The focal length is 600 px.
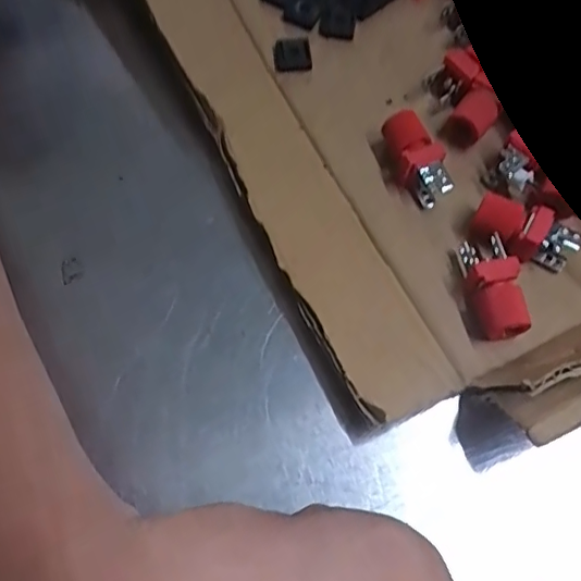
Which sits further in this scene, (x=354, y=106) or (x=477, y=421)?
(x=354, y=106)

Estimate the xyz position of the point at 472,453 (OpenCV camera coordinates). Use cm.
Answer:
(5.8, 5.2, 19.2)

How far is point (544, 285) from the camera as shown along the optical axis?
0.199 meters

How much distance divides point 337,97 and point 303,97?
0.014 m

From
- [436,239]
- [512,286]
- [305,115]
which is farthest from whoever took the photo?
[305,115]

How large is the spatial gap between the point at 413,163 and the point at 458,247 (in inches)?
1.27

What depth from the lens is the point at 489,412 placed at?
0.185m

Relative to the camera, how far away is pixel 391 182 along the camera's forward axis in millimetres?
216

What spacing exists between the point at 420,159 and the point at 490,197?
1.04 inches

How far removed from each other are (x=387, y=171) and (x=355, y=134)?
0.064 ft

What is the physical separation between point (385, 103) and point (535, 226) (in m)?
0.075

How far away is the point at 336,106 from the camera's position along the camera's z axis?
0.745ft

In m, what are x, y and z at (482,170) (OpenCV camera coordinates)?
(0.069, -0.043, 0.218)

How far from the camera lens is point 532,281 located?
199mm

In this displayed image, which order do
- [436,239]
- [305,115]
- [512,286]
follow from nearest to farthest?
[512,286] → [436,239] → [305,115]

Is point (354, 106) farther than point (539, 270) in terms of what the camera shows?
Yes

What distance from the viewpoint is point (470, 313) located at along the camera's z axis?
19.2 cm

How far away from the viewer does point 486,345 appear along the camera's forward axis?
0.190 m

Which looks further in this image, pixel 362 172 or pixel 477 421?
pixel 362 172

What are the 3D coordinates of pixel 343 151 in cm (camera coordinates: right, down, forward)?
(1.9, -5.0, 22.0)

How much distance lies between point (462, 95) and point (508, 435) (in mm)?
122

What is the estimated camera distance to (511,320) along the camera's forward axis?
18.0cm

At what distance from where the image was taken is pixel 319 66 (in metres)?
0.236
